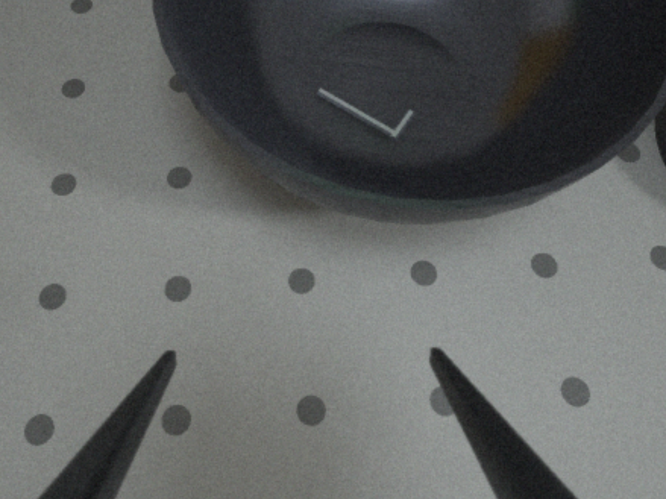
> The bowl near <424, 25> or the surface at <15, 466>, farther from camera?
The bowl near <424, 25>
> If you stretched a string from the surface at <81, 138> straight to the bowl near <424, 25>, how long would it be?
About 6.8 in
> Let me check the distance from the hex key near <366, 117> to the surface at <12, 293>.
About 6.6 in
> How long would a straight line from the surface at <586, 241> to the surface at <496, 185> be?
About 2.2 in
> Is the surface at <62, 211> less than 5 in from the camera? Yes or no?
No
